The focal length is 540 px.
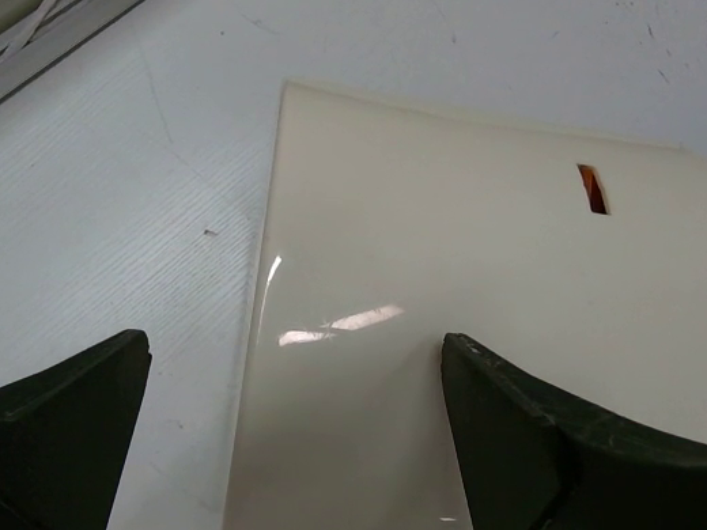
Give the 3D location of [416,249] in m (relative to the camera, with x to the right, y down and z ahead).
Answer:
(0.019, -0.005, 0.162)

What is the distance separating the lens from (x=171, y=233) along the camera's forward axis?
1.258 ft

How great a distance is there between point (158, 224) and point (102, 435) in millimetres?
289

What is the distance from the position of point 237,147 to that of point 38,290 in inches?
6.96

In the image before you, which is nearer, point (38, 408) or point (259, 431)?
point (38, 408)

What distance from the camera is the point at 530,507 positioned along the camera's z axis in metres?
0.089

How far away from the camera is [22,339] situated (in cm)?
34.8

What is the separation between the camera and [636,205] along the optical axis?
0.187 metres

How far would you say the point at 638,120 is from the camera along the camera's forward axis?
49.8cm

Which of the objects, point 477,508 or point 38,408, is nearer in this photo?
point 38,408

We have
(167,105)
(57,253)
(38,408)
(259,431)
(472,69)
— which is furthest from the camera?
(472,69)

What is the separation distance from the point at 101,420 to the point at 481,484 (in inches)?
3.34

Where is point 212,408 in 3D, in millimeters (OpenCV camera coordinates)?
(-101, 103, 372)

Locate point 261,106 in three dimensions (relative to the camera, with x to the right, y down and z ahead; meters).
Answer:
(-0.072, -0.123, 0.416)

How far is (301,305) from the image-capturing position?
148 millimetres

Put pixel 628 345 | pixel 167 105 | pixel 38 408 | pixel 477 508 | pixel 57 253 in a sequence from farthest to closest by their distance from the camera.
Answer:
pixel 167 105 → pixel 57 253 → pixel 628 345 → pixel 477 508 → pixel 38 408

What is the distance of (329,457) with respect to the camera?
0.142 m

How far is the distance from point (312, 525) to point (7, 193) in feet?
1.120

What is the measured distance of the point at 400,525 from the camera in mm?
147

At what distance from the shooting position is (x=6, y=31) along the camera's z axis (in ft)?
1.279

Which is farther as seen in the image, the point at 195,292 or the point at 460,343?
the point at 195,292

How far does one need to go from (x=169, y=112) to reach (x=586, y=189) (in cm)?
31.7

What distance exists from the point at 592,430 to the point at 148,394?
340mm
